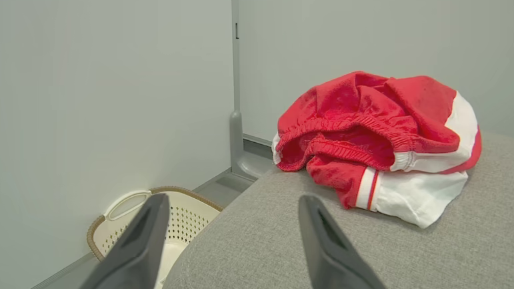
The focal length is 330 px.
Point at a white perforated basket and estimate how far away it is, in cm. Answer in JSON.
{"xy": [195, 210], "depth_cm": 72.4}
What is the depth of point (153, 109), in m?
0.667
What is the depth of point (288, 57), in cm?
91.5
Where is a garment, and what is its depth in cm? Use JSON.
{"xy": [379, 132], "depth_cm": 30.7}
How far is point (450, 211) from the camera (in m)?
0.313
